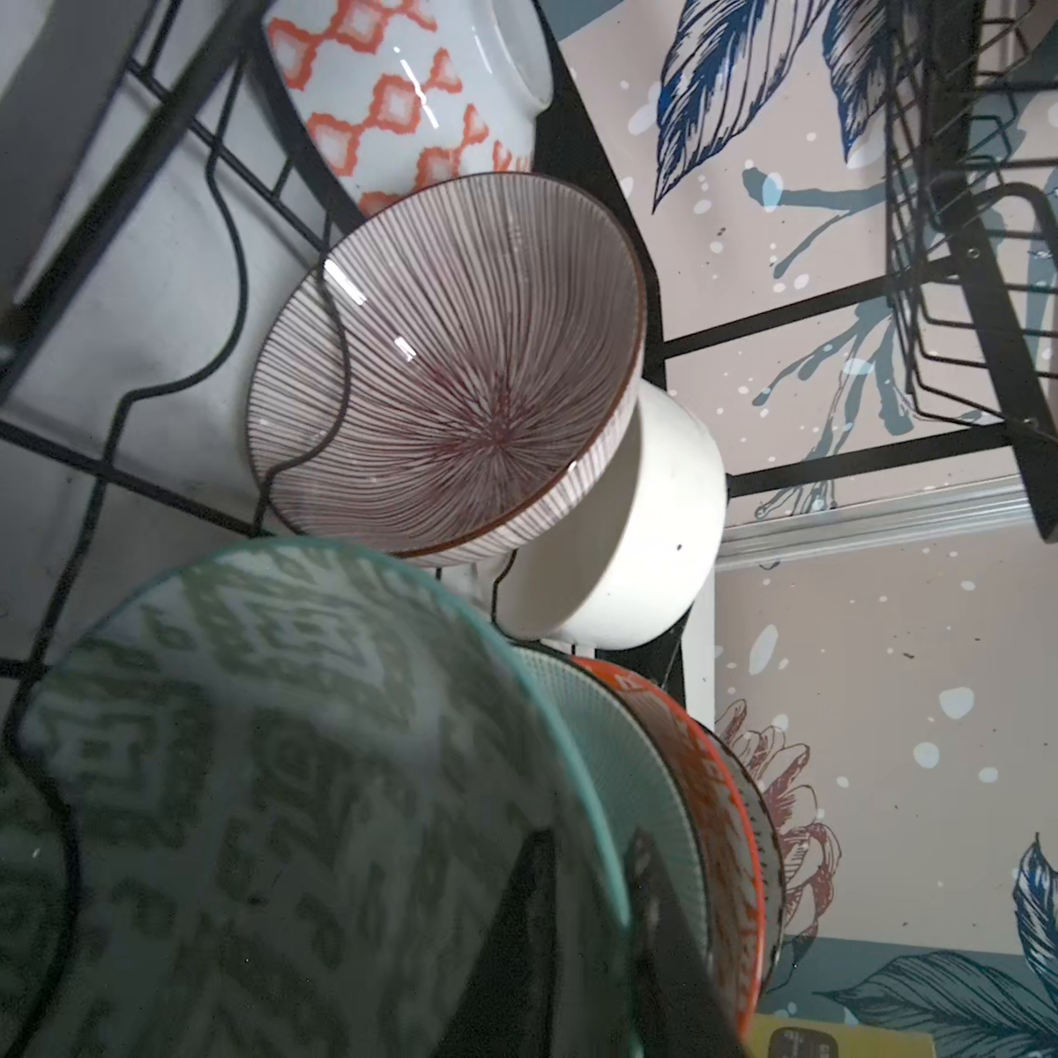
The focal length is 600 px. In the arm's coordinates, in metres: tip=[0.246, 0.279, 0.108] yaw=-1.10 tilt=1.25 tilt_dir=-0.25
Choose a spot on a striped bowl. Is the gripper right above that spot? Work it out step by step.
Striped bowl: at (482, 288)
Where the gripper would land: (241, 829)
Gap right in the image ~ 0.028 m
Gap up in the image ~ 0.139 m
Image right, in the arm's axes = (cos(yaw), sin(yaw)) = (cos(-1.10), sin(-1.10)) = (0.454, -0.891)
Image up, in the arm's axes = (-sin(yaw), cos(yaw)) = (0.891, 0.454)
Move = gap right * image right + gap up * image up = 0.028 * (0.454, -0.891) + 0.139 * (0.891, 0.454) = (0.137, 0.038) m
New position = tip + move = (0.246, 0.279) + (0.137, 0.038) = (0.383, 0.317) m
Distance to move = sqrt(0.137**2 + 0.038**2) = 0.142 m
Lined up (within 0.02 m)? 0.142 >= 0.02, so no
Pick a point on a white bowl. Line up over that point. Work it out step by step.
White bowl: at (606, 578)
Where the gripper would land: (241, 829)
Gap right in the image ~ 0.064 m
Gap up in the image ~ 0.059 m
Image right, in the arm's axes = (cos(yaw), sin(yaw)) = (cos(-1.10), sin(-1.10)) = (0.454, -0.891)
Image up, in the arm's axes = (-sin(yaw), cos(yaw)) = (0.891, 0.454)
Move = gap right * image right + gap up * image up = 0.064 * (0.454, -0.891) + 0.059 * (0.891, 0.454) = (0.082, -0.030) m
New position = tip + move = (0.246, 0.279) + (0.082, -0.030) = (0.328, 0.249) m
Distance to move = sqrt(0.082**2 + (-0.030)**2) = 0.087 m
Lined up already (within 0.02 m)? 0.087 >= 0.02, so no
